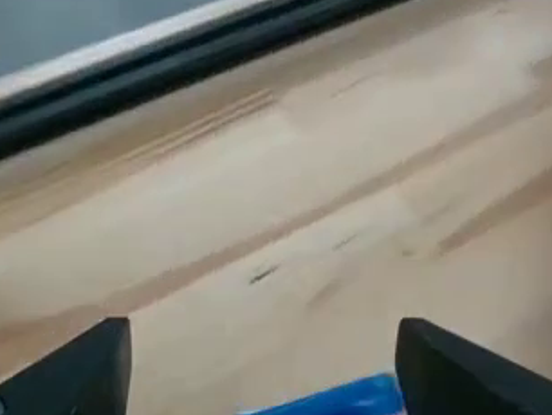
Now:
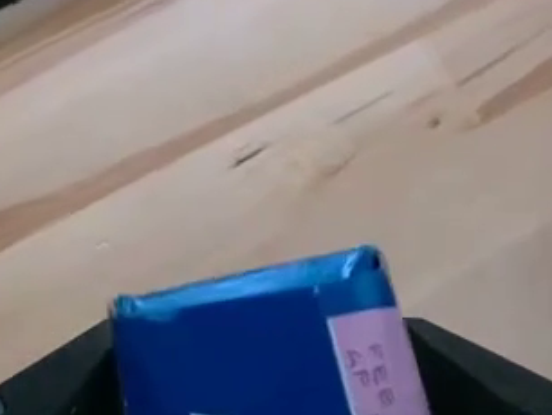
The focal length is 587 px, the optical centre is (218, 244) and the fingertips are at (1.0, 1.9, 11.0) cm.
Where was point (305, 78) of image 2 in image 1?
[308, 211]
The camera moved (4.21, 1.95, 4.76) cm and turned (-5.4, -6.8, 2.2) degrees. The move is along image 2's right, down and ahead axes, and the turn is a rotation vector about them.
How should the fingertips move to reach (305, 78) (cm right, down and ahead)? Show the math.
In image 1: (308, 211)
Lens distortion: small
Corrected for the turn = (308, 211) rotated by (5.4, 6.8, -2.2) degrees = (380, 148)
Parallax in x = 380 - 305 = 75 px
Pixels from centre = 380 - 218 = 162 px
Depth = (focal length * move right - pixels from centre * move ahead) / parallax = (587 * 4.21 - 162 * 4.76) / 75 = (2471.27 - 771.12) / 75 = 1700.15 / 75 = 22.7 cm
Right of the camera = (x - centre x) * depth / focal length = (305 - 218) * 22.7 / 587 = 3.4 cm
Down from the camera = (y - centre y) * depth / focal length = (78 - 244) * 22.7 / 587 = -6.4 cm
From the fingertips = (right, down, depth) - fingertips = (3.4, -6.4, 22.7) - (1.0, 1.9, 11.0) = (2.4, -8.3, 11.7) cm
Would closing now pinch that exact spot? no
